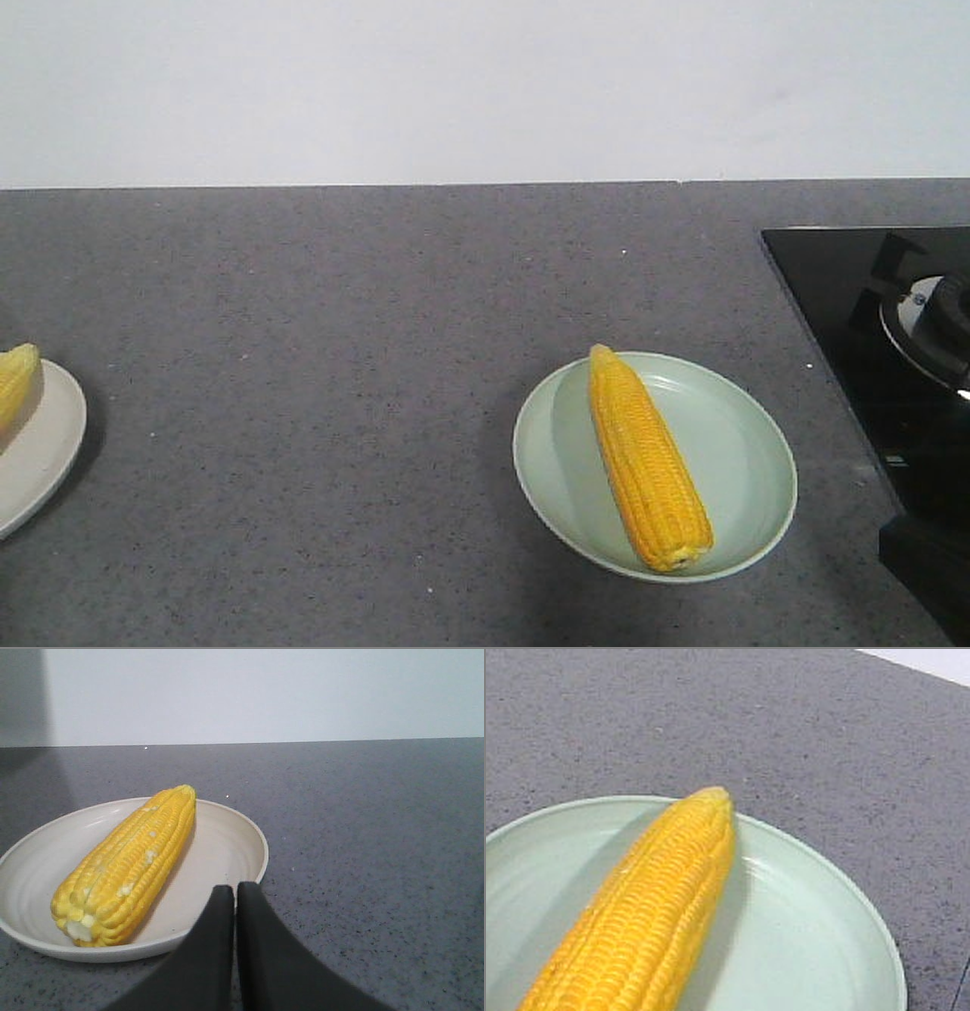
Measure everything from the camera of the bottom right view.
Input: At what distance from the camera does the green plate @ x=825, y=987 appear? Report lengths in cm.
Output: Seen from the camera, the green plate @ x=825, y=987 lies at a depth of 32.0 centimetres.
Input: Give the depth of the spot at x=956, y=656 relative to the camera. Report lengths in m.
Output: In camera coordinates, the spot at x=956, y=656 has a depth of 0.610 metres.
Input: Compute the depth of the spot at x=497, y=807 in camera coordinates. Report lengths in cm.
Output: The spot at x=497, y=807 appears at a camera distance of 38.6 centimetres.
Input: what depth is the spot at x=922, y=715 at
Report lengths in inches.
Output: Relative to the camera, the spot at x=922, y=715 sits at a depth of 21.0 inches.
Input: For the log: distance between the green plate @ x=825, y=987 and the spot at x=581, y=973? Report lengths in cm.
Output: Straight-line distance, the green plate @ x=825, y=987 to the spot at x=581, y=973: 10.3 centimetres.
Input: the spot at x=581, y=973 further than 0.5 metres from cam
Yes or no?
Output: no
